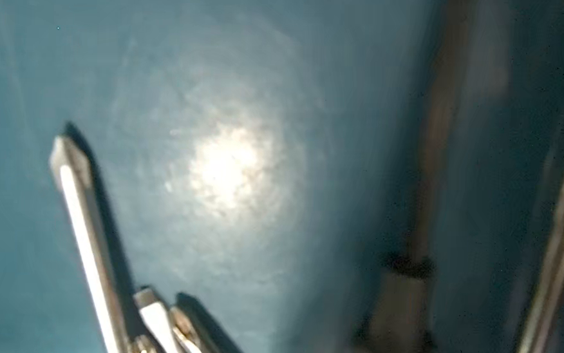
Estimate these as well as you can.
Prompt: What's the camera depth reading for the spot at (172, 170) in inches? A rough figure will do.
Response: 3 in

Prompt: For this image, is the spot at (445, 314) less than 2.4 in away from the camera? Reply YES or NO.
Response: NO

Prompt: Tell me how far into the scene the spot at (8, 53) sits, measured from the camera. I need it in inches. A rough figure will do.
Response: 3 in

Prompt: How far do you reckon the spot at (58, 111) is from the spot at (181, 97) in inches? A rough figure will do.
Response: 1 in

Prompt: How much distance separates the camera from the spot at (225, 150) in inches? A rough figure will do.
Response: 3 in

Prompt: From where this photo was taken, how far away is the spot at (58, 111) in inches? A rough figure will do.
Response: 3 in

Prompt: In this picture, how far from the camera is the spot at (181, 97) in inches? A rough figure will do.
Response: 3 in

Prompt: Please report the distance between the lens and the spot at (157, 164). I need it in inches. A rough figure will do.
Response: 3 in

